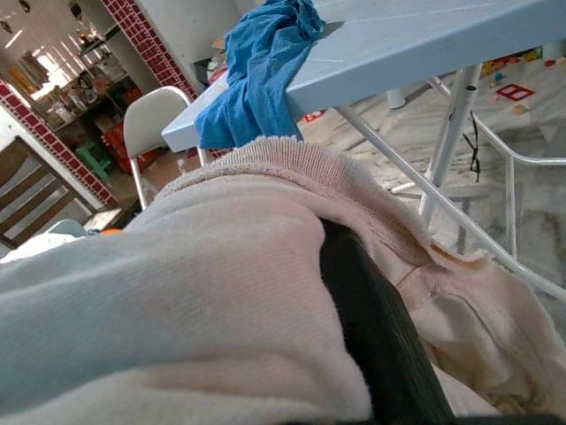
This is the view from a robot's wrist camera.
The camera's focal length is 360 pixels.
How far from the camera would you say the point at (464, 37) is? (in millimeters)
383 mm
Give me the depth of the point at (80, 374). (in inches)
2.3 in
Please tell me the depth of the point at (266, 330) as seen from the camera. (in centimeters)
6.1 cm
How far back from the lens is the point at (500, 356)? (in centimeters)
10.9 cm
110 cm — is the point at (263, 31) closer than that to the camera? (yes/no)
yes
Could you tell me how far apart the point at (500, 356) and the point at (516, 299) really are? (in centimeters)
1.8 cm
